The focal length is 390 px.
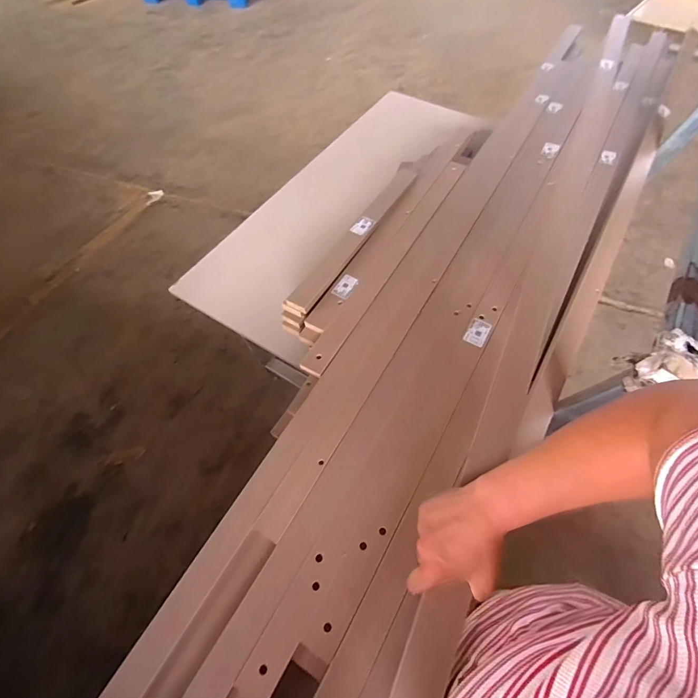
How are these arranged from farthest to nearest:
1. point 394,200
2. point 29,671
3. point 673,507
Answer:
point 29,671 → point 394,200 → point 673,507

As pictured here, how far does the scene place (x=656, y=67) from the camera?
143.1 cm

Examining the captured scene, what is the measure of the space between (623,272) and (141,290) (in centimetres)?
258.8

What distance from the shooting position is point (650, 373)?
47.5cm

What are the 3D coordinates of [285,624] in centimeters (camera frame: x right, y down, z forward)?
(-8.8, 39.6, 58.4)

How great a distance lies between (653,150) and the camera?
45.24 inches

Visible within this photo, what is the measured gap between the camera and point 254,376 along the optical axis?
1.73m

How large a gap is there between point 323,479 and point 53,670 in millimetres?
1352

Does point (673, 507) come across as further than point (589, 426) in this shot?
No

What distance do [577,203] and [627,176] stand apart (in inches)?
10.96

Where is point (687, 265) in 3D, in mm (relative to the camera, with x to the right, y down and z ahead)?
(516, -127, 546)

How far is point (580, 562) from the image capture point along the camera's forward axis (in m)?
1.23

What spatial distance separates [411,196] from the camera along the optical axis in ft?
3.39

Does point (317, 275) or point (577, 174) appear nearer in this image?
point (317, 275)

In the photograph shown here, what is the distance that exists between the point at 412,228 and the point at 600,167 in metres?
0.62

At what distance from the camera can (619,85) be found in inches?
53.30

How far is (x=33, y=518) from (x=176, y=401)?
65.1cm

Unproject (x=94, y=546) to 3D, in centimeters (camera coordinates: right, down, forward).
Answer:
(-94.8, 73.9, 156.5)

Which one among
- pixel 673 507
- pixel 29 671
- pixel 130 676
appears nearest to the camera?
pixel 673 507

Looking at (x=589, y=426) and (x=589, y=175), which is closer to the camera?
(x=589, y=426)

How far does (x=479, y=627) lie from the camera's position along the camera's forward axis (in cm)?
44.6

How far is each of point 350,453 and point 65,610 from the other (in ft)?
4.67

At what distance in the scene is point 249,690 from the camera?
0.55 metres
